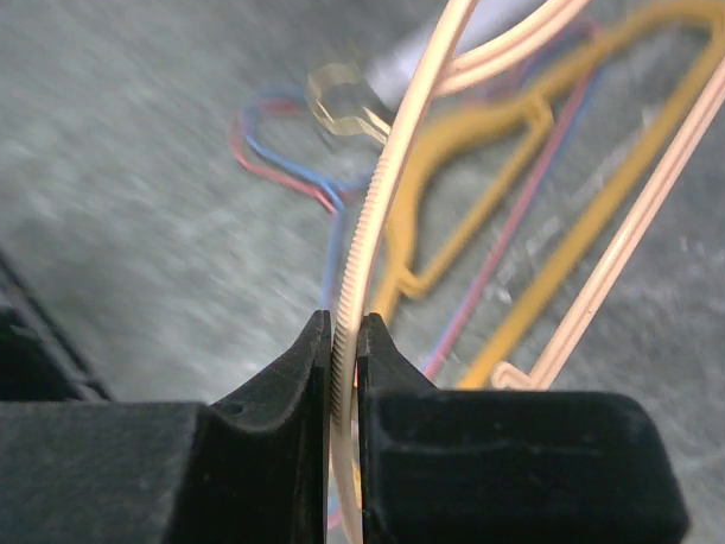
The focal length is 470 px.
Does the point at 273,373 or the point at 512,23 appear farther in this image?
the point at 512,23

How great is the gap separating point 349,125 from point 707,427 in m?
0.31

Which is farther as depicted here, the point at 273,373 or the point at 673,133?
the point at 673,133

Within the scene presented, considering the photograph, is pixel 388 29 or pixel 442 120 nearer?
pixel 442 120

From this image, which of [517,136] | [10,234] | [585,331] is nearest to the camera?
[585,331]

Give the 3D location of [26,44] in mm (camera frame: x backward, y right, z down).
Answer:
(-413, -299, -202)

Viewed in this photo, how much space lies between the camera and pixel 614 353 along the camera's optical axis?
0.986 feet

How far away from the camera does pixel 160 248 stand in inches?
14.27

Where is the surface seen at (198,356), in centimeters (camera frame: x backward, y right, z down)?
(-34.5, -12.0, 6.2)

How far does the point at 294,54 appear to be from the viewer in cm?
36.9

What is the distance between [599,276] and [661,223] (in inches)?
2.15

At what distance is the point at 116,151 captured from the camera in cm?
38.2

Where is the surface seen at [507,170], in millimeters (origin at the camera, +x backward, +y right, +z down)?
(-327, 103, -72)

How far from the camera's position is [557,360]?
11.97 inches

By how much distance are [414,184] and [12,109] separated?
0.36m

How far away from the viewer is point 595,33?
1.089 ft

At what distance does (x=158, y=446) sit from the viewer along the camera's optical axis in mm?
37

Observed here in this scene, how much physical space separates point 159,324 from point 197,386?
0.183ft

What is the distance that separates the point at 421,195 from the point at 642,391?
194 mm

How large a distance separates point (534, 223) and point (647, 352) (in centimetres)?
11.0

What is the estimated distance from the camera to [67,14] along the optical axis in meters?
0.41

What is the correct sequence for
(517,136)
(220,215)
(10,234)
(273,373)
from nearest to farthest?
1. (273,373)
2. (517,136)
3. (220,215)
4. (10,234)

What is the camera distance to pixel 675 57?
321 mm
